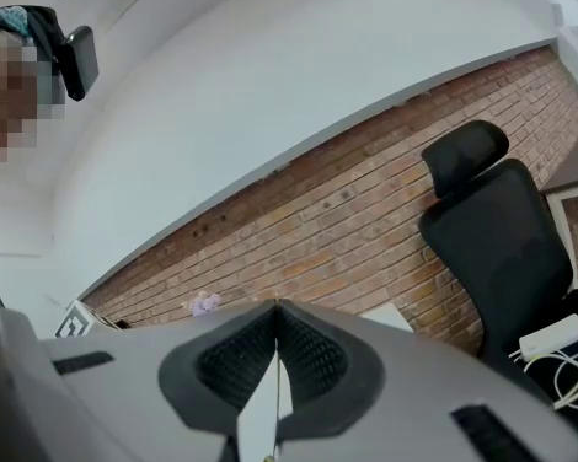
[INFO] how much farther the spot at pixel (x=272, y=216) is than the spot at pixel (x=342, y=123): 7.0 inches
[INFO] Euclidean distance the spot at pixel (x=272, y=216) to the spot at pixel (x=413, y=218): 23.0 inches
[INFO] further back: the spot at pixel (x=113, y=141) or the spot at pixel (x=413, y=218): the spot at pixel (x=113, y=141)
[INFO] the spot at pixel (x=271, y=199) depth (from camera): 32.0 inches
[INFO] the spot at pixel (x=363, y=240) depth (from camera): 28.1 inches
